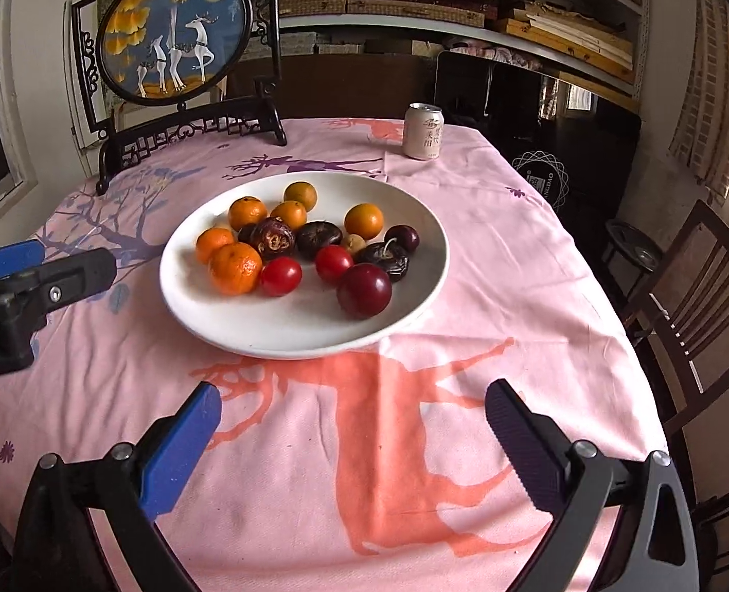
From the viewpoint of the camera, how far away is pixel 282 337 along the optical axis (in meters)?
0.222

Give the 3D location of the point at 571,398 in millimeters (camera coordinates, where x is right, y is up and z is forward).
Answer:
(154, -76, 189)

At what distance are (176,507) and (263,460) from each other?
6.7cm

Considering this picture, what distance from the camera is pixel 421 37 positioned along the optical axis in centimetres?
95.2

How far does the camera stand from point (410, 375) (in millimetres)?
210

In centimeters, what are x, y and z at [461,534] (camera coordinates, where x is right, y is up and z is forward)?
(5.4, -12.8, 12.9)

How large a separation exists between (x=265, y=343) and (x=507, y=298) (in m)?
0.203

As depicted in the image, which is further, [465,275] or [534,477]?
[465,275]

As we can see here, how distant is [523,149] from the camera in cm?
103.6

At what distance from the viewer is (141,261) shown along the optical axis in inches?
11.11

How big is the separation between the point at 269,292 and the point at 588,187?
140.4 centimetres

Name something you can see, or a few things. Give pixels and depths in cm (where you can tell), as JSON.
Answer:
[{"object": "wooden chair", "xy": [705, 297]}, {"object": "drink can", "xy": [423, 131], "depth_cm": 45.0}, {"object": "brown passion fruit", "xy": [272, 238], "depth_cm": 25.9}, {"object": "dark red plum", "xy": [363, 289], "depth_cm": 21.9}, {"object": "white plate", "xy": [308, 338], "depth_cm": 22.2}]

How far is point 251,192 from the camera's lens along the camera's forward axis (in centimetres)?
33.1

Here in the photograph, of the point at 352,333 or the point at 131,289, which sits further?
the point at 131,289

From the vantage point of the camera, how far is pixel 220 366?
0.208m

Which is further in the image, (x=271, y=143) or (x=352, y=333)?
(x=271, y=143)

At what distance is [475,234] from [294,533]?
319mm

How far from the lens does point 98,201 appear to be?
0.399m
